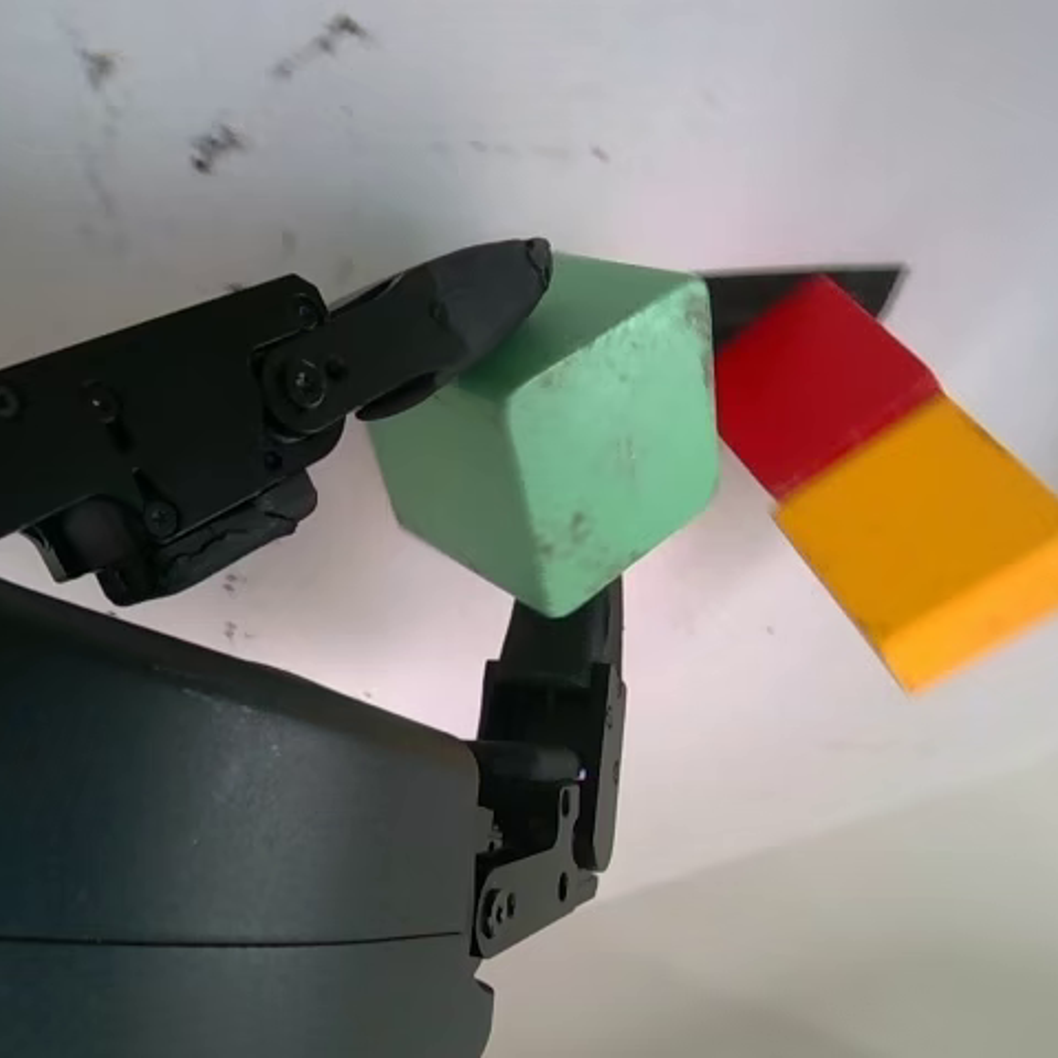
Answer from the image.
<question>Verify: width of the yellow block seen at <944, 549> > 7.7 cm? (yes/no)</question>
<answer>no</answer>
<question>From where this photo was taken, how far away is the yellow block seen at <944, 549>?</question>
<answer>0.190 m</answer>
